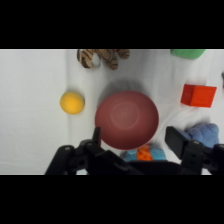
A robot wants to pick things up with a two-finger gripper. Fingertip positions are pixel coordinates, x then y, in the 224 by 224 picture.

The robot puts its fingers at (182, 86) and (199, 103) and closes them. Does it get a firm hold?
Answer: No

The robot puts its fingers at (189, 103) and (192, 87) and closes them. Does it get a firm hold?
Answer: No

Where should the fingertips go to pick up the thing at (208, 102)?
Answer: [[191, 110], [199, 79]]

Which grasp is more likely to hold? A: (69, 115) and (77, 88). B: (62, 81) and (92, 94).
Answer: A

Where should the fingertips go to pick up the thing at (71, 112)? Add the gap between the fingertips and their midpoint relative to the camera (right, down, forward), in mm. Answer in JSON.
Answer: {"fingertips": [[64, 88], [81, 115]], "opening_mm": 89, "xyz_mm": [-112, -32, 349]}

